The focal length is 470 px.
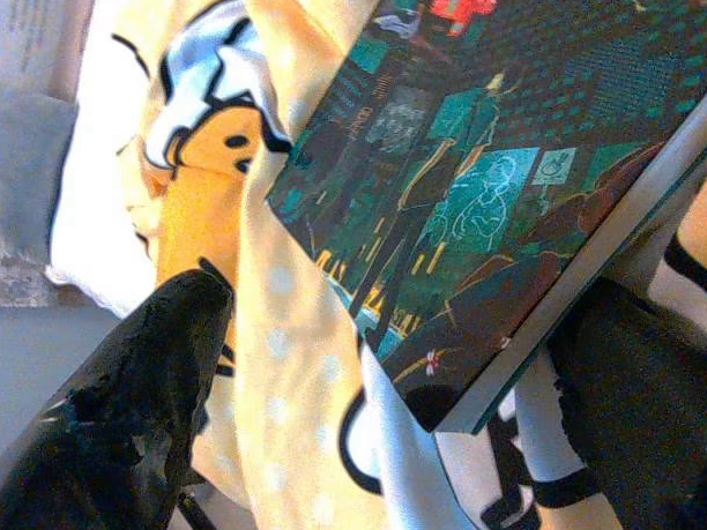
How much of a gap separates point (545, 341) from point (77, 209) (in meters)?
0.98

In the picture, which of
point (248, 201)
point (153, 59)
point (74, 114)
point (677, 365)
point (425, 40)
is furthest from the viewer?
point (74, 114)

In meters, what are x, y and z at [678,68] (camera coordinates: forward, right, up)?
(0.075, 0.053, 0.032)

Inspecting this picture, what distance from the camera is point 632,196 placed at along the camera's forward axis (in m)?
0.07

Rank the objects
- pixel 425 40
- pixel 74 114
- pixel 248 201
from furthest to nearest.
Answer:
pixel 74 114, pixel 248 201, pixel 425 40

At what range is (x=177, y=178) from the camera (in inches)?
10.15

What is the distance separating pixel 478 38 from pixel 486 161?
1.51 inches

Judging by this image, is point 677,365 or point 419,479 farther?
point 419,479

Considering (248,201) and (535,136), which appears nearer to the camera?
(535,136)

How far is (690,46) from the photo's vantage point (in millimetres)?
76

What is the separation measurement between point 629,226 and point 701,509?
0.04 metres

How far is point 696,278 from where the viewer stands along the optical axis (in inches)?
3.19

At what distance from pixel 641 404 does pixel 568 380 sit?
0.61 inches

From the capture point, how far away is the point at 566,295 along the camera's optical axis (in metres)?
0.08

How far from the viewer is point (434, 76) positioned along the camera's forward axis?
0.407 feet

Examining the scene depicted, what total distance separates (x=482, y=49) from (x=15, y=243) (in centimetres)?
124.5

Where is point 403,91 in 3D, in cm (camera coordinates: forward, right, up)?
(13.4, 1.4, 5.0)

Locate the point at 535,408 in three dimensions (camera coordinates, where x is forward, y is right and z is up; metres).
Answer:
(0.108, 0.042, -0.033)

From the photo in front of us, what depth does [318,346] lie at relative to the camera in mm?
189

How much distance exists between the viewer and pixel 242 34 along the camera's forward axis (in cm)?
24.2

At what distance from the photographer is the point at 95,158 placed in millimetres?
825

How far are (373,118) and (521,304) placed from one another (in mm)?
83
